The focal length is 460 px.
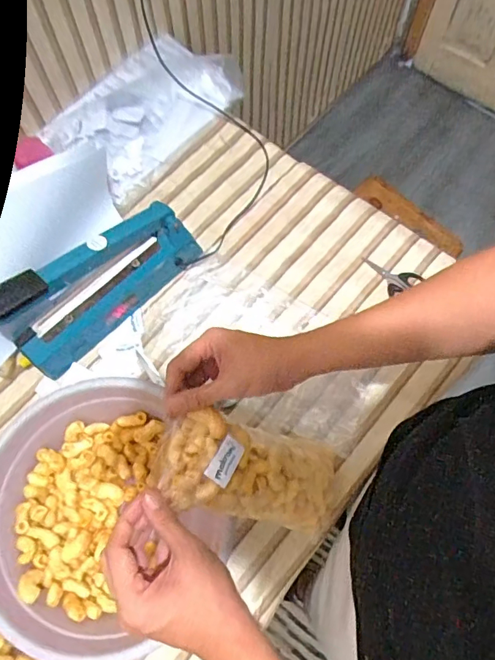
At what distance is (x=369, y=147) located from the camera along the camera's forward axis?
1.80 meters

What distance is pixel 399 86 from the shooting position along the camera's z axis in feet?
6.15

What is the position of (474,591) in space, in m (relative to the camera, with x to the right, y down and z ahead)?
(0.182, 0.210, 0.373)

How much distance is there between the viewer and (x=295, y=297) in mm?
721

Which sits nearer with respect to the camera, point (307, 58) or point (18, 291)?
point (18, 291)

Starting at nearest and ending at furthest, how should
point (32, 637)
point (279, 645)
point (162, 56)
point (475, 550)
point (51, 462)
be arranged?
1. point (475, 550)
2. point (32, 637)
3. point (51, 462)
4. point (162, 56)
5. point (279, 645)

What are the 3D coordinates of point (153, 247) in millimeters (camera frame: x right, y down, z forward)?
(-138, -122, 684)

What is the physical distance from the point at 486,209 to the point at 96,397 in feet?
5.74

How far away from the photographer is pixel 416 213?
1162mm

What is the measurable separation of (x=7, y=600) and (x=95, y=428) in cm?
21.3

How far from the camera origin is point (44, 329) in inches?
24.86

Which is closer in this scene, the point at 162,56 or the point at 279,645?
the point at 162,56

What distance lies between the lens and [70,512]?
617mm

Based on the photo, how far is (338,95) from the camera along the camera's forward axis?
5.873 ft

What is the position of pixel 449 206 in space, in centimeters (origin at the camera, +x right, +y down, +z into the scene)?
(79.6, -48.8, 182.7)

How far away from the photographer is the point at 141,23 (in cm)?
85.3

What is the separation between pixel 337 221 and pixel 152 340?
367 millimetres

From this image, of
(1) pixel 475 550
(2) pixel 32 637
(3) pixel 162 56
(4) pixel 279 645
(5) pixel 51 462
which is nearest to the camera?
(1) pixel 475 550

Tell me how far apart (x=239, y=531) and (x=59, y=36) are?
82.8 cm

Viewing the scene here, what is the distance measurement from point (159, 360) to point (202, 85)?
50.4 centimetres

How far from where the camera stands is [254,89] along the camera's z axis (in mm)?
1405

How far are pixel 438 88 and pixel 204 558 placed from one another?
6.803 ft

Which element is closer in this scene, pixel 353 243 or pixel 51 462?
pixel 51 462
